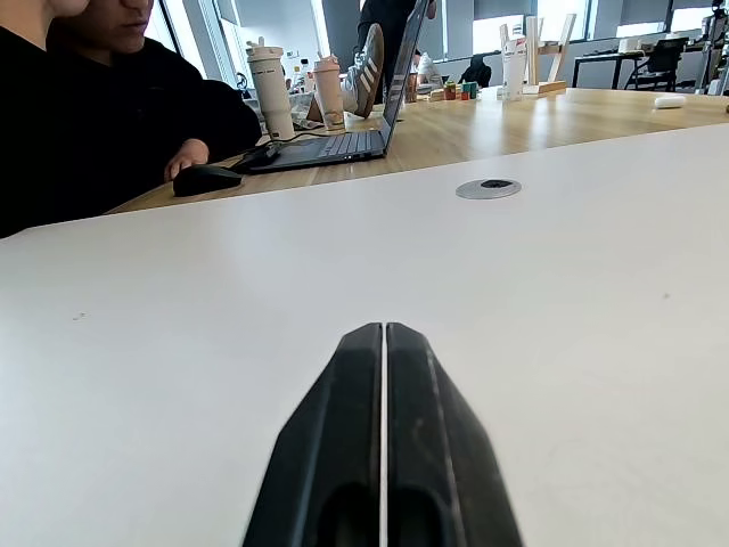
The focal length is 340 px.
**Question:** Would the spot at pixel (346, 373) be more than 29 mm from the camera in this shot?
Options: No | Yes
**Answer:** Yes

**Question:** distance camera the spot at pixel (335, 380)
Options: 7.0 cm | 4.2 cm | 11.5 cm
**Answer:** 7.0 cm

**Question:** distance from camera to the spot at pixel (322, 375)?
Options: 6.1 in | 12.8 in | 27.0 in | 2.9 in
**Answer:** 2.9 in

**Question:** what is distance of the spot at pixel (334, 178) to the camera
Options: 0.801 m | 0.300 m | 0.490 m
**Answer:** 0.490 m

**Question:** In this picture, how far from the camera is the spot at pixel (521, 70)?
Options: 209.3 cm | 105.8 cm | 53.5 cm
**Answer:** 105.8 cm

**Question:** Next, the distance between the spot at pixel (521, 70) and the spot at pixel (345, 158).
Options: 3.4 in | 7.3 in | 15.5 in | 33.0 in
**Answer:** 33.0 in

